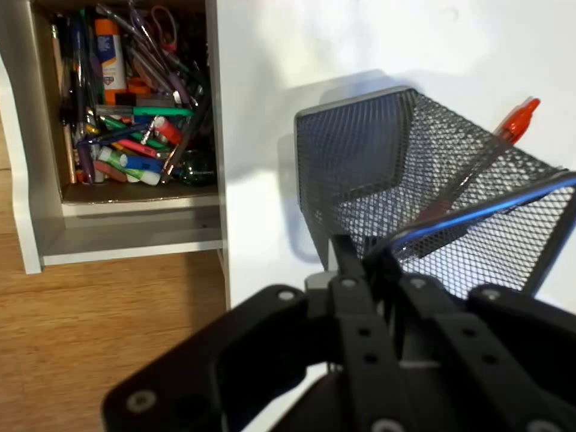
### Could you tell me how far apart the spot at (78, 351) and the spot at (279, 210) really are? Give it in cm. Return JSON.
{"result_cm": 97.1}

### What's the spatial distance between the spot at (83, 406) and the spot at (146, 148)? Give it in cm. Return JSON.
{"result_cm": 84.1}

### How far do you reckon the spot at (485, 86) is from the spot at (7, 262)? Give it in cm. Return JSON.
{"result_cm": 101.9}

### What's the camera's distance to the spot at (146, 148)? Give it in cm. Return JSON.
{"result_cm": 57.6}

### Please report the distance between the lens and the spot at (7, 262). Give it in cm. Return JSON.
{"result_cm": 96.0}

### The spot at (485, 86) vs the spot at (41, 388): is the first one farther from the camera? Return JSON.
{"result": false}

